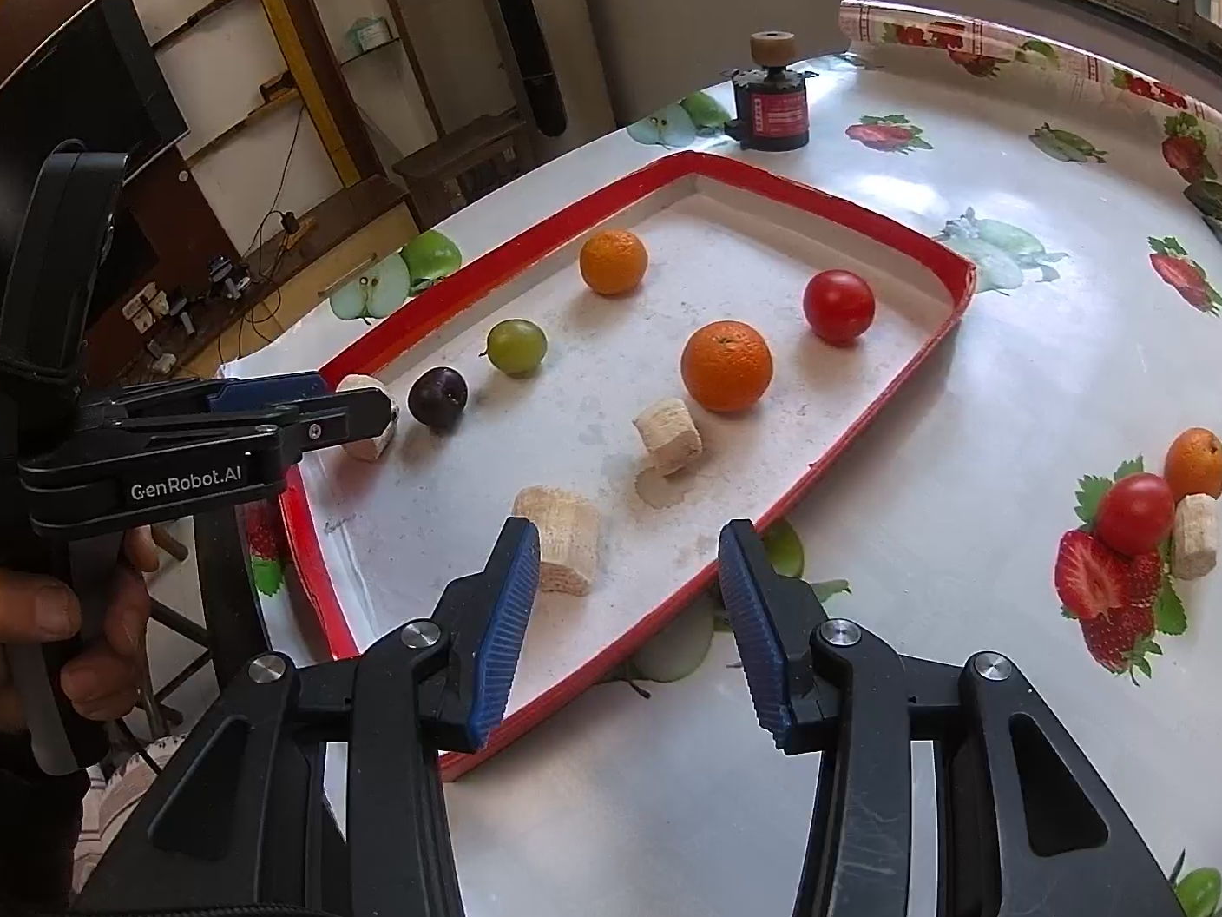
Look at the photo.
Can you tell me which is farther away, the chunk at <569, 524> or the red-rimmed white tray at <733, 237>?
The red-rimmed white tray

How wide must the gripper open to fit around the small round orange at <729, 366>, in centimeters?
3.5 cm

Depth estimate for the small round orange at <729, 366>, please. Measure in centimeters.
19.5 cm

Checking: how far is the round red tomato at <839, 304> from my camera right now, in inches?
8.3 in

